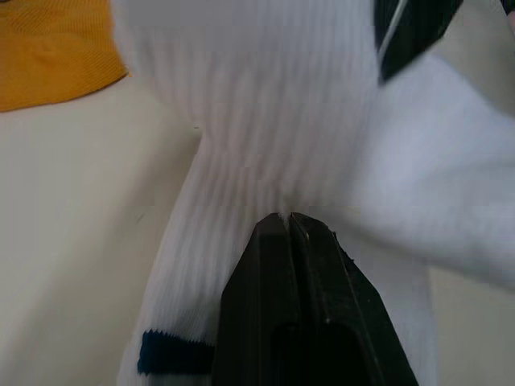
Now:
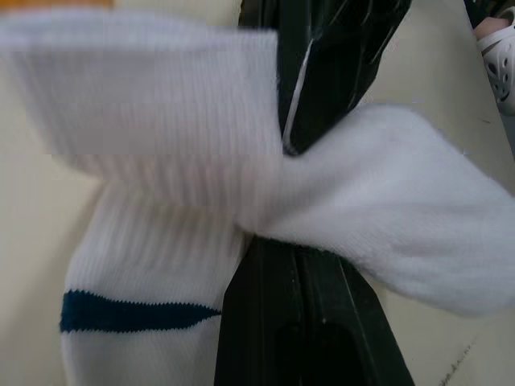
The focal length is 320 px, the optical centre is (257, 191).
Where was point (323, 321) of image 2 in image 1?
on the gripper
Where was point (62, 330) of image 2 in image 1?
on the gripper
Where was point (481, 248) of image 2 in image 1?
out of view
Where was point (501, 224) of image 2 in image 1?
out of view
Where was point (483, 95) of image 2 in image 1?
out of view
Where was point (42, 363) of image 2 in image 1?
out of view
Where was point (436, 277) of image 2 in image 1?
out of view
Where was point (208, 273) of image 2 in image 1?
out of view
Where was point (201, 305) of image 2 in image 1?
out of view
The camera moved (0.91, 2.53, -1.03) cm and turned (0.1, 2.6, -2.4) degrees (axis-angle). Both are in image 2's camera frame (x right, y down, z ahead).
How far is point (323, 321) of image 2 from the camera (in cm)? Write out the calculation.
In image 1: it moves with the camera, so can't triangulate
Depth ~ 5.5 cm
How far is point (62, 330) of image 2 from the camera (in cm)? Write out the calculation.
In image 1: it moves with the camera, so can't triangulate
Depth ~ 7.1 cm
